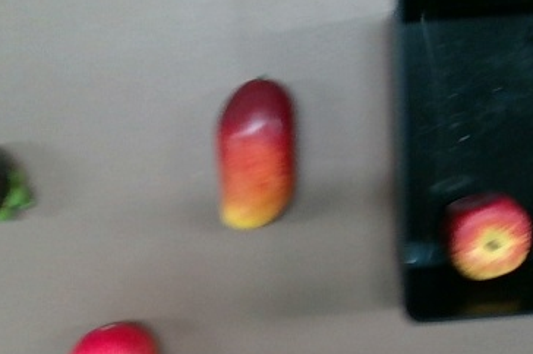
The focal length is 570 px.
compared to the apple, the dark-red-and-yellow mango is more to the left in this shot.
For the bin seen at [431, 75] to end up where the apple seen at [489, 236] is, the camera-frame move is 1.6 inches to the right, 5.3 inches down and 0.9 inches back.
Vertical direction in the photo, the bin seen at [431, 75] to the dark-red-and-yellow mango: down.
